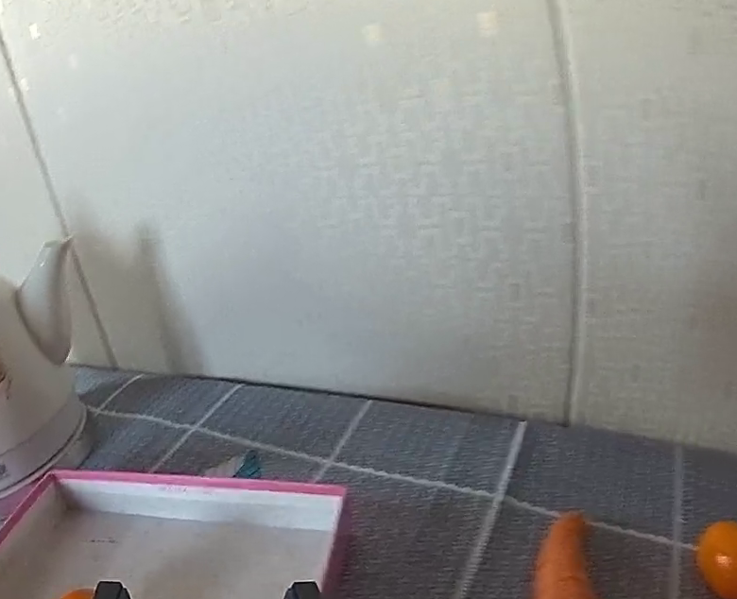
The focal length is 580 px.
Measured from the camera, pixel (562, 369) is 34.7 cm away.
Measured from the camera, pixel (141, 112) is 37.3 cm away.
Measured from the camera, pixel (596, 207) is 30.1 cm away.
